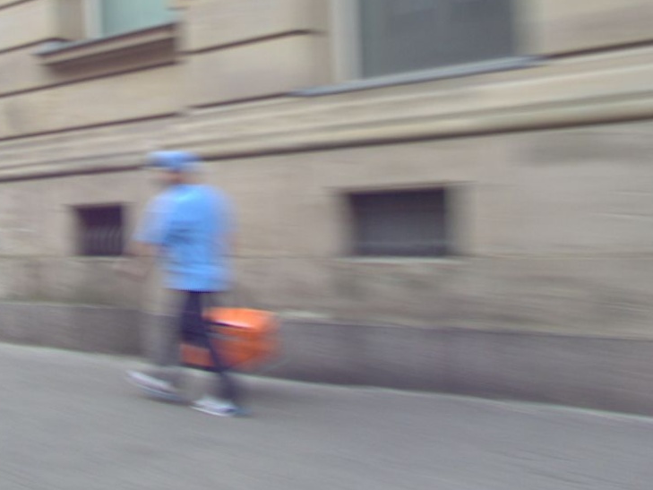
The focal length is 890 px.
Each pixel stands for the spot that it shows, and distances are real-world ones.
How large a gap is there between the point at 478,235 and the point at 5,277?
202 inches

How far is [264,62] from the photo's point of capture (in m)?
7.15

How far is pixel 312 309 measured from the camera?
666cm

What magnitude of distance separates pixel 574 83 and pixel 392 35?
1717mm

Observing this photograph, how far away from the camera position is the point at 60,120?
872 centimetres

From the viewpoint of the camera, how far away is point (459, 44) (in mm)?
6881

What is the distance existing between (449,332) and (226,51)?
2881 millimetres

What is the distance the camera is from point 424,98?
20.9 feet

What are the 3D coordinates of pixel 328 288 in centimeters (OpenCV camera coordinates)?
(0, 31, 663)

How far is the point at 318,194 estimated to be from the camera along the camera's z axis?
6.68 metres

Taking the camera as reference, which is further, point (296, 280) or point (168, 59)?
point (168, 59)

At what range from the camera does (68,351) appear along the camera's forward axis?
8427 mm

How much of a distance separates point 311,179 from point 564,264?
185 centimetres

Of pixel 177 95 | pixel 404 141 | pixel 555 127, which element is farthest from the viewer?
pixel 177 95

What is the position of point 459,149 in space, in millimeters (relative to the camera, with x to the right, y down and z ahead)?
(837, -609, 6107)

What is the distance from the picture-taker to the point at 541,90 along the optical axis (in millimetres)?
5959

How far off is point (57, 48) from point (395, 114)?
390cm

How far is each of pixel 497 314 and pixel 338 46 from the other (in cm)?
250

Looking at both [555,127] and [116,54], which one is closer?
[555,127]

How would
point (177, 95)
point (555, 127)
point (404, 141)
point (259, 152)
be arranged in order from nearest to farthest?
point (555, 127), point (404, 141), point (259, 152), point (177, 95)

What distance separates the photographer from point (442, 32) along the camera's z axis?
6.96 meters

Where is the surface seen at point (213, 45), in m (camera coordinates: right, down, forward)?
(-0.94, -1.62, 7.45)

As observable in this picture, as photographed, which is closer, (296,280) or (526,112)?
(526,112)
